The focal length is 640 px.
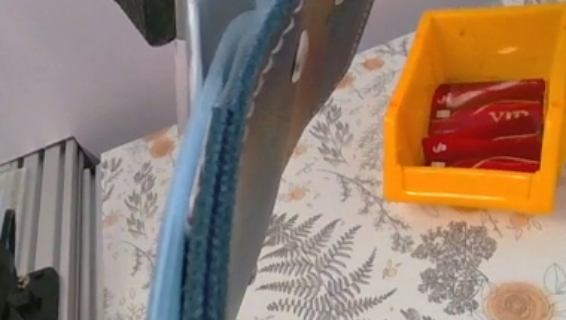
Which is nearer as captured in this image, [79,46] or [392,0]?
[79,46]

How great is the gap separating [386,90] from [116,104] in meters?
0.310

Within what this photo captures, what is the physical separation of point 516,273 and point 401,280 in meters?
0.079

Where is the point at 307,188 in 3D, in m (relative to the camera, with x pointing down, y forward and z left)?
(0.027, 0.602, -0.020)

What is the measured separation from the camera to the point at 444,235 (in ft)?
1.723

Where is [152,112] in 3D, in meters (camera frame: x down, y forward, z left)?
(-0.058, 0.767, 0.160)

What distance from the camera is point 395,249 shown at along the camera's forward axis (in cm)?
52.7

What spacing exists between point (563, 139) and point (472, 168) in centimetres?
6.4

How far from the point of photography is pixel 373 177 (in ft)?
1.932

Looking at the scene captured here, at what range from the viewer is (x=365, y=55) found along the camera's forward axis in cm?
72.0

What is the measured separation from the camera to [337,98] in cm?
68.2

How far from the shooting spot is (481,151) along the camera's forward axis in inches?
21.81

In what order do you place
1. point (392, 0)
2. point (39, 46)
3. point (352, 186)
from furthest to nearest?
point (392, 0) → point (39, 46) → point (352, 186)

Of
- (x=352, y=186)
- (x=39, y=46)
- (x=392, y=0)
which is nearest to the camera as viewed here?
(x=352, y=186)

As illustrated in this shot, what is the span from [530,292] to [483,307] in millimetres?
33

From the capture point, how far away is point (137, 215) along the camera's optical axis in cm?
63.8

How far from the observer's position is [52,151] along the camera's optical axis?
29.76 inches

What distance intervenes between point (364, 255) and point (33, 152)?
0.453 metres

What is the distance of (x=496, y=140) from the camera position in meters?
0.556

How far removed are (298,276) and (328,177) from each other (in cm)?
11.0

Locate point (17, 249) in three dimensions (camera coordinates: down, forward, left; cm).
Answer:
(9.5, 64.7, 28.5)

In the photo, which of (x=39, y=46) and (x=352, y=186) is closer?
(x=352, y=186)

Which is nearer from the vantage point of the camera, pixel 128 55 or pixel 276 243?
pixel 276 243
